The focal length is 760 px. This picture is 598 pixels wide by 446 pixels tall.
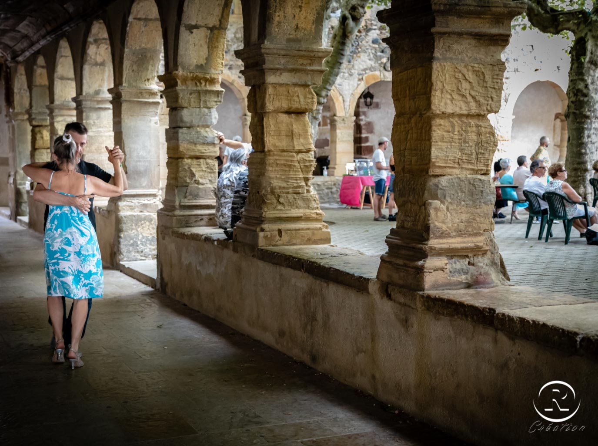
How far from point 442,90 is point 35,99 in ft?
38.1

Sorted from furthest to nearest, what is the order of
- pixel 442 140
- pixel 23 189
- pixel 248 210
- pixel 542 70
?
pixel 542 70, pixel 23 189, pixel 248 210, pixel 442 140

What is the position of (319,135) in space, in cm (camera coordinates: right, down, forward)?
(58, -242, 2095)

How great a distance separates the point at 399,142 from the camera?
397 cm

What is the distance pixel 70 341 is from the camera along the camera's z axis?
510 centimetres

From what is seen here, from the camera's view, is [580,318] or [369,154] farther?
[369,154]

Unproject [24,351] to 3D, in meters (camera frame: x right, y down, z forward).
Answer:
(-1.91, 0.89, 5.26)

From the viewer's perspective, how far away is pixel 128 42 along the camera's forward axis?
848 cm

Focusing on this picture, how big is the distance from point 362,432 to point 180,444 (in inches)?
34.5

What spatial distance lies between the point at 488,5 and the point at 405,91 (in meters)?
0.58

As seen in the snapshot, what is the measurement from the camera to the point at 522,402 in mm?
3070

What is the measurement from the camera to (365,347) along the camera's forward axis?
4.15m

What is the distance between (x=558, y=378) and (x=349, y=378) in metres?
1.65

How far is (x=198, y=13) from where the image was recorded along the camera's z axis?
684 centimetres

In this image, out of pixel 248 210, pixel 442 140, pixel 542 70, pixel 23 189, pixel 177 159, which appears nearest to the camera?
pixel 442 140

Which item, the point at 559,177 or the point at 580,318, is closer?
the point at 580,318

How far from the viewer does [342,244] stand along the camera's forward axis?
948 centimetres

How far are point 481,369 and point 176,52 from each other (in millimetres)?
4692

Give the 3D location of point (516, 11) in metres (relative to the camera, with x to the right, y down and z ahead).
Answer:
(1.07, -1.04, 3.70)

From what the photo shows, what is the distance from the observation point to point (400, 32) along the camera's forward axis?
387cm

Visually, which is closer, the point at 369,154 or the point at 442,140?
the point at 442,140

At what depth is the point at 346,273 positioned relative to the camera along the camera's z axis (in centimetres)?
429

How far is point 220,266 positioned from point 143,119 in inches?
135
